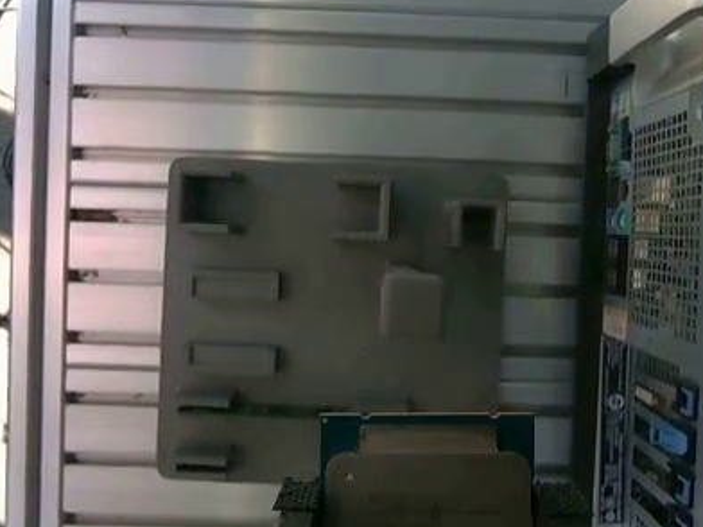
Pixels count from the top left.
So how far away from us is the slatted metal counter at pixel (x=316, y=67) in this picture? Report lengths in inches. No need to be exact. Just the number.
18
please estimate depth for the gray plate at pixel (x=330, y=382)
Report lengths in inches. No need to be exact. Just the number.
18
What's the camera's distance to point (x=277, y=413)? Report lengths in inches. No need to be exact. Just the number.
18
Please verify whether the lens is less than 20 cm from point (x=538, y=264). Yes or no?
no
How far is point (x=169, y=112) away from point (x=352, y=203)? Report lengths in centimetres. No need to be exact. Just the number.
13
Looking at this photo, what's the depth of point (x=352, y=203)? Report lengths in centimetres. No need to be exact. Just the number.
45
